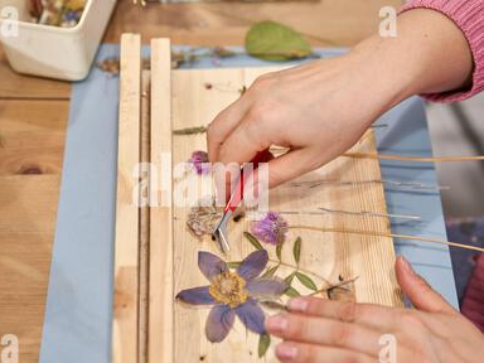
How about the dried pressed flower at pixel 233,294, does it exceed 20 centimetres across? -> No
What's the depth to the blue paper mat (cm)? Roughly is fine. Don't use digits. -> Seventy-one centimetres
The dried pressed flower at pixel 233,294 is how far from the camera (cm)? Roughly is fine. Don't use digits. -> Sixty-six centimetres
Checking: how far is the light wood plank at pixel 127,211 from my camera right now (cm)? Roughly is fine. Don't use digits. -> Sixty-seven centimetres
